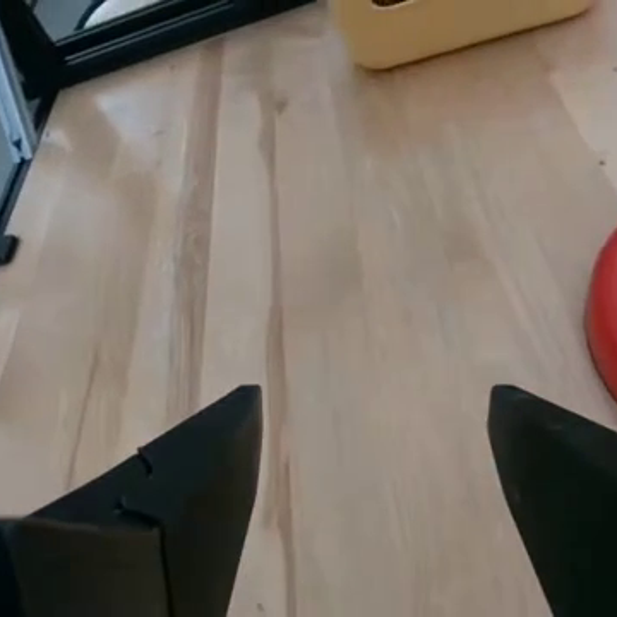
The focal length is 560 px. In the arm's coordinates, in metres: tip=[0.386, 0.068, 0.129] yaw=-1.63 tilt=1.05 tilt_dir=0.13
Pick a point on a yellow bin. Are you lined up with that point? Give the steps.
Yellow bin: pixel (398, 31)
Going straight down, the gripper lands at: (458, 569)
Error right in the picture ≈ 0.013 m (as if seen from straight overhead; perspective puts the point's pixel left of the landing spot)
Error up in the picture ≈ 0.333 m
Picture right, in the arm's axes = (cos(yaw), sin(yaw)) = (cos(-1.63), sin(-1.63)) = (-0.059, -0.998)
Picture up, in the arm's axes = (-sin(yaw), cos(yaw)) = (0.998, -0.059)
Move = error right × picture right + error up × picture up = 0.013 × (-0.059, -0.998) + 0.333 × (0.998, -0.059) = (0.332, -0.033) m
Target = tip + move = (0.386, 0.068) + (0.332, -0.033) = (0.718, 0.035) m
Length of the move = √(0.332² + (-0.033)²) = 0.334 m
Lined up (within 0.02 m)? 0.334 ≥ 0.02, so no
